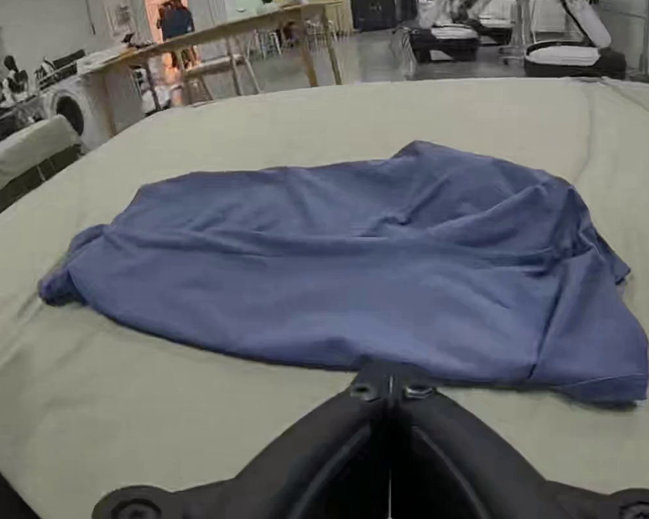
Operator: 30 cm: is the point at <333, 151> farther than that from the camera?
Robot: Yes.
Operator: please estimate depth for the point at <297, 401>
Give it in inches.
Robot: 10.0 in.
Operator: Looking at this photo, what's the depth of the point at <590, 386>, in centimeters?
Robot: 18.2 cm.
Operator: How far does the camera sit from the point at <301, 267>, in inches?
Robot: 14.0 in.
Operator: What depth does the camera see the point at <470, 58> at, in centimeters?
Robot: 312.9 cm.
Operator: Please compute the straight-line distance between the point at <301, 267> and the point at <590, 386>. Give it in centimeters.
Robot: 26.5 cm.
